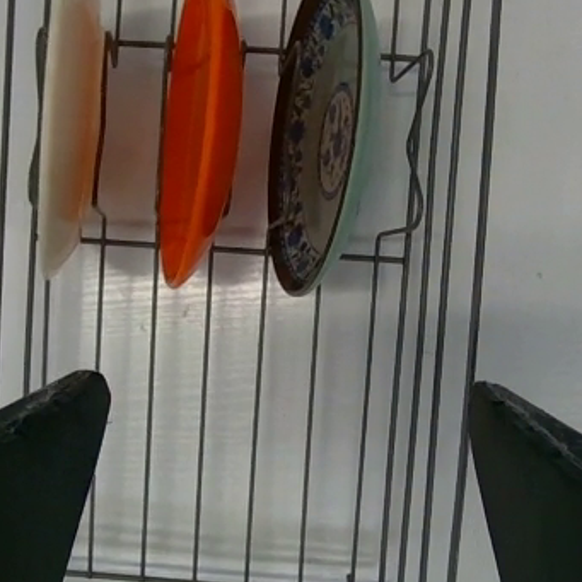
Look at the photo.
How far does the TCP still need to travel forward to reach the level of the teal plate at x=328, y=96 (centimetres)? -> 19
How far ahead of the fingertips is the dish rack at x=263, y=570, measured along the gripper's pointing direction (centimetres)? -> 5
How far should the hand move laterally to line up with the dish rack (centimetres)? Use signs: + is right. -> -2
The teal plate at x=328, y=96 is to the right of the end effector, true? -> Yep
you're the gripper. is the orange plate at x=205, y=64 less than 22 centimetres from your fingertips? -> Yep
